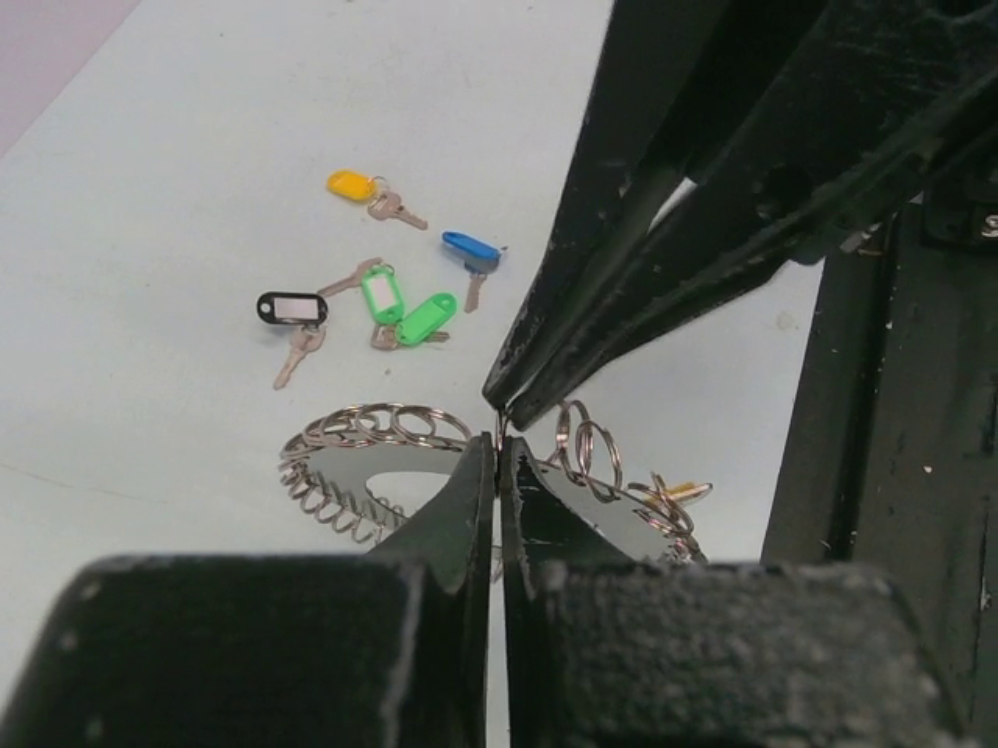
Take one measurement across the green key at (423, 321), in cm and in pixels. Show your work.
True span: about 4.8 cm
Edges: (399, 342), (452, 296)
Span in pixels = sqrt((452 - 399)^2 + (342 - 296)^2) = 70 px
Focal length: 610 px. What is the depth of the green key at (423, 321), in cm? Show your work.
Distance = focal length * true span / span in pixels = 610 * 4.8 / 70 = 41.8 cm
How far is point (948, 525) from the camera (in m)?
0.320
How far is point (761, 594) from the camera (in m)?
0.034
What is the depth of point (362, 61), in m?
0.543
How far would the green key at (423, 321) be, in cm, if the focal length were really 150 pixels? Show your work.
Distance = focal length * true span / span in pixels = 150 * 4.8 / 70 = 10.3 cm
